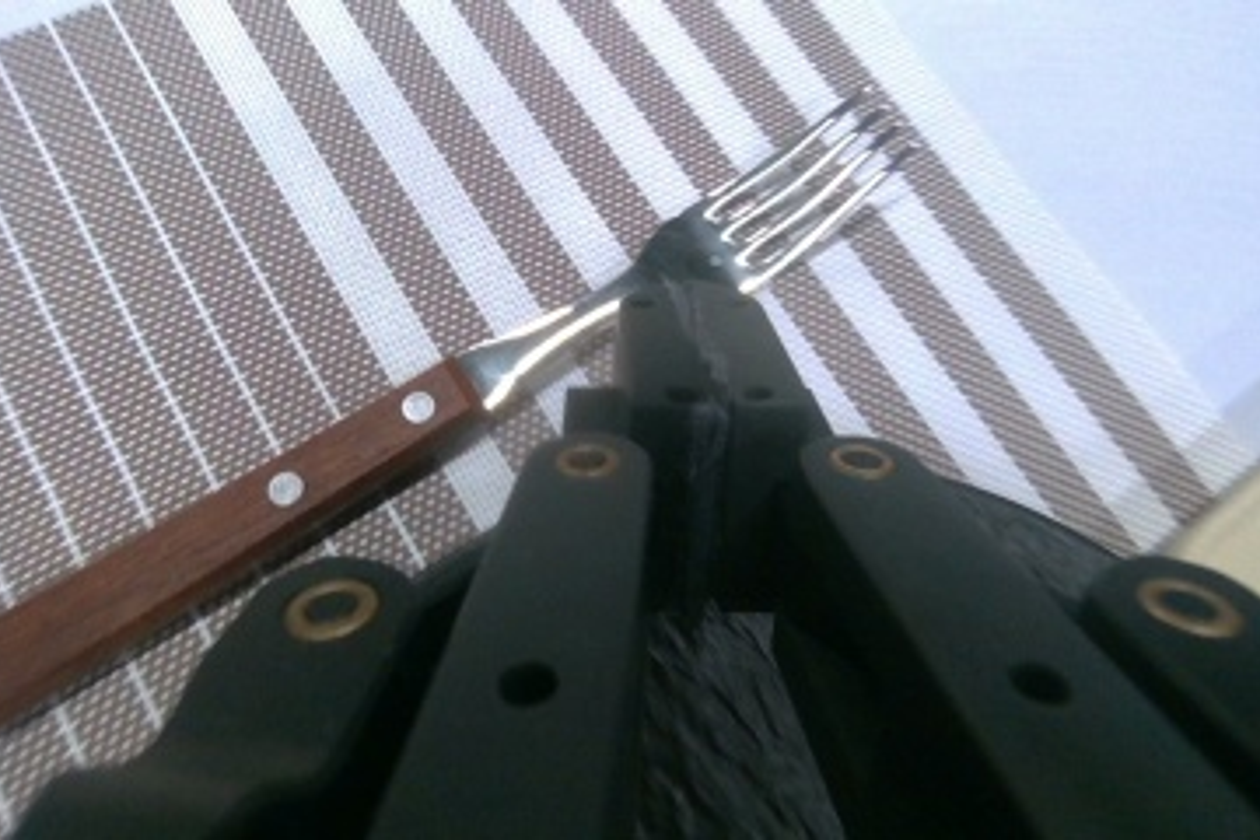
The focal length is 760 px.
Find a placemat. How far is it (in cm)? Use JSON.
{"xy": [236, 201], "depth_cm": 15.5}
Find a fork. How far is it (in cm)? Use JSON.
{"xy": [757, 225], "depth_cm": 16.7}
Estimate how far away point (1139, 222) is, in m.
0.181
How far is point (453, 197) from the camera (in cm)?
16.1
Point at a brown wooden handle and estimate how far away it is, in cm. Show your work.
Pixel: (106, 603)
Edge pixels: (189, 509), (230, 583)
Size in pixels = √((230 - 189)² + (583 - 509)²) = 85 px
Real size ≈ 1.4 cm
Distance = focal length × real size / size in pixels = 760 × 1.4 / 85 = 12.5 cm
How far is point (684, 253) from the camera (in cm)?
16.3
